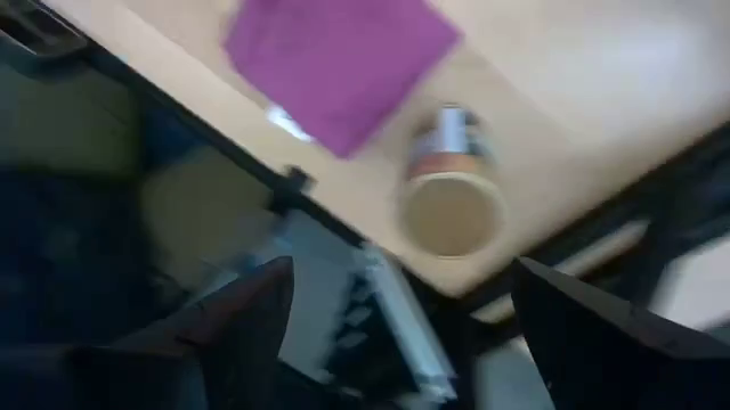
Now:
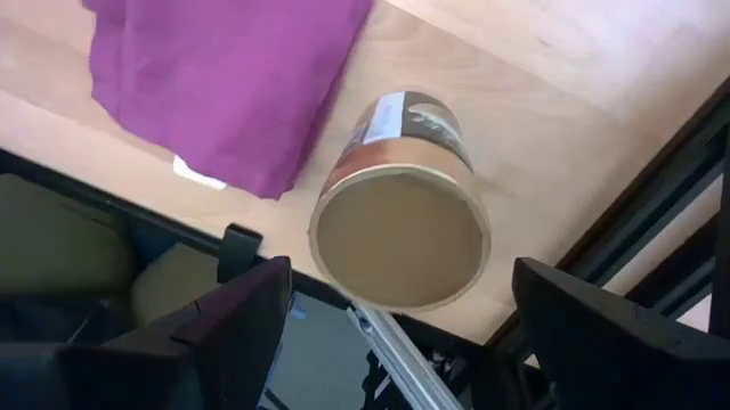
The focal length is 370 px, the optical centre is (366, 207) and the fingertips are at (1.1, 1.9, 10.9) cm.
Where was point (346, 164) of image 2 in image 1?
[430, 163]
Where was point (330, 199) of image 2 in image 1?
[420, 186]
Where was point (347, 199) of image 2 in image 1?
[429, 185]
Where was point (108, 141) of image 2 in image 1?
[213, 78]
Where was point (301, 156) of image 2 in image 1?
[367, 132]
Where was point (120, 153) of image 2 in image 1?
[220, 89]
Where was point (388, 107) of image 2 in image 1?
[452, 124]
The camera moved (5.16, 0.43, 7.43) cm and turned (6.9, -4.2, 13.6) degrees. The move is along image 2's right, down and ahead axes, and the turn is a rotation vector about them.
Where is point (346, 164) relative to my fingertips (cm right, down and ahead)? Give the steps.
Match in image 1: (430, 163)
Lens distortion: small
Without the rotation = (430, 163) rotated by (-6.9, 4.2, -13.6) degrees = (450, 190)
Parallax in x = 450 - 346 = 104 px
Pixels from centre = 450 - 366 = 84 px
Depth = (focal length * move right - pixels from centre * move ahead) / parallax = (370 * 5.16 - 84 * 7.43) / 104 = (1909.2 - 624.12) / 104 = 1285.08 / 104 = 12.4 cm
Right of the camera = (x - centre x) * depth / focal length = (346 - 366) * 12.4 / 370 = -0.7 cm
Down from the camera = (y - centre y) * depth / focal length = (164 - 207) * 12.4 / 370 = -1.4 cm
Offset = (right, down, depth) - fingertips = (-0.7, -1.4, 12.4) - (1.1, 1.9, 10.9) = (-1.8, -3.3, 1.5) cm
Would closing now pinch that exact spot? no
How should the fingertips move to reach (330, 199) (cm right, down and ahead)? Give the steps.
Match in image 1: (420, 186)
Lens distortion: small
Without the rotation = (420, 186) rotated by (-6.9, 4.2, -13.6) degrees = (446, 215)
Parallax in x = 446 - 330 = 116 px
Pixels from centre = 446 - 366 = 80 px
Depth = (focal length * move right - pixels from centre * move ahead) / parallax = (370 * 5.16 - 80 * 7.43) / 116 = (1909.2 - 594.4) / 116 = 1314.8 / 116 = 11.3 cm
Right of the camera = (x - centre x) * depth / focal length = (330 - 366) * 11.3 / 370 = -1.1 cm
Down from the camera = (y - centre y) * depth / focal length = (199 - 207) * 11.3 / 370 = -0.2 cm
Offset = (right, down, depth) - fingertips = (-1.1, -0.2, 11.3) - (1.1, 1.9, 10.9) = (-2.2, -2.1, 0.4) cm
Would closing now pinch that exact spot? maybe
